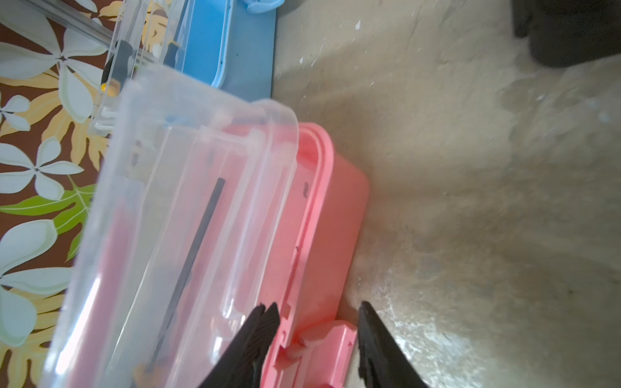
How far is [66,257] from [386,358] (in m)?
0.825

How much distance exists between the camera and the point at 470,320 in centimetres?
12.2

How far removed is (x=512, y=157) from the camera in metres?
0.123

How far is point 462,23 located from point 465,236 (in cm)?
13.8

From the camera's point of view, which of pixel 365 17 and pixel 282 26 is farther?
pixel 282 26

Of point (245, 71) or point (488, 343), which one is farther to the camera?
point (245, 71)

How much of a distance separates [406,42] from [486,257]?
0.160 meters

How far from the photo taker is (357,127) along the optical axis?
0.623ft

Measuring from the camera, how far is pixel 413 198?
0.151 metres

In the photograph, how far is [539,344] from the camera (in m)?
0.105

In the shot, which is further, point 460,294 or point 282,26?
point 282,26

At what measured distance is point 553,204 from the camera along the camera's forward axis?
0.110 meters

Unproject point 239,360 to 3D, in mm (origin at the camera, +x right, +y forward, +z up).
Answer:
(-20, 64, -45)

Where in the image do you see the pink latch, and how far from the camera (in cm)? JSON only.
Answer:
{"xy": [330, 339], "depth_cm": 14.5}

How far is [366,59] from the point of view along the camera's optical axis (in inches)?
7.81

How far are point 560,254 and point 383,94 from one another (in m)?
0.141

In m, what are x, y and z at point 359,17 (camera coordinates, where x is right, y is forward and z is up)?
(0.052, 0.215, 0.162)

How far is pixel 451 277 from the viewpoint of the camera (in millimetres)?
130
